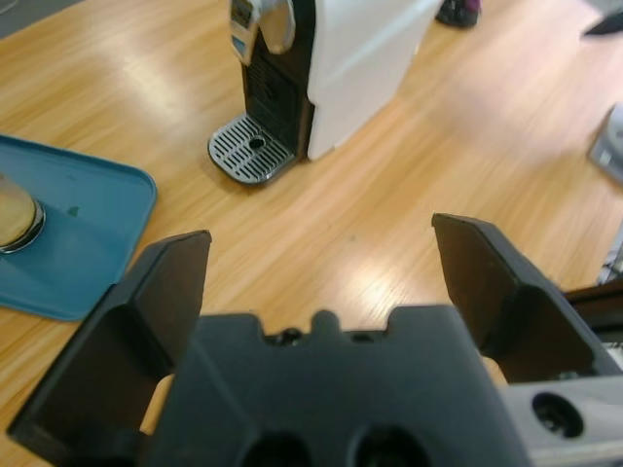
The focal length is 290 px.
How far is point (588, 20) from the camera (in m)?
0.62
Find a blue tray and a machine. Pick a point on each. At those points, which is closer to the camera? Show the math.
Blue tray: pixel (98, 201), depth ≈ 31.0 cm
Machine: pixel (325, 62), depth ≈ 22.9 cm
Compare the depths: 22.9 < 31.0
Closer: machine
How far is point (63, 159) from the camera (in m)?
0.32
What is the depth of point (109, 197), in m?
0.31
